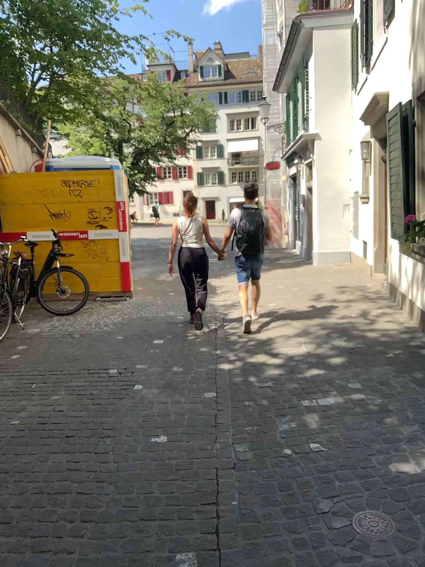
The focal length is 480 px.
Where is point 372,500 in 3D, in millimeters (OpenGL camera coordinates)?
(761, -1050, -2281)

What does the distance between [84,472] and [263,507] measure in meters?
1.04

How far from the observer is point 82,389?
3889mm

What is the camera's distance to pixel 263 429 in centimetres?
311

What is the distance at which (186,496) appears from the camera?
244 centimetres

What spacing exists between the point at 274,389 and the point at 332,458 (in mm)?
1115

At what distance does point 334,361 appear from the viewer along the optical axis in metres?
4.29

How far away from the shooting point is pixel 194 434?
311 centimetres

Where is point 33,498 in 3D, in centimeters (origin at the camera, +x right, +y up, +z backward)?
(-93, -111, -244)

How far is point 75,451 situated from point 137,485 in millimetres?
564

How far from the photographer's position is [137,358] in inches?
185

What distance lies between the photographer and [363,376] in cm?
383

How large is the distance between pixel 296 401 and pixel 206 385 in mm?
817

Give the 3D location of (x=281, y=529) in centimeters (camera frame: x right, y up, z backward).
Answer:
(31, -112, -215)

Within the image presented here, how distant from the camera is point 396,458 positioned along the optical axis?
2615mm

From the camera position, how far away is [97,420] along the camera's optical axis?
3.32 m
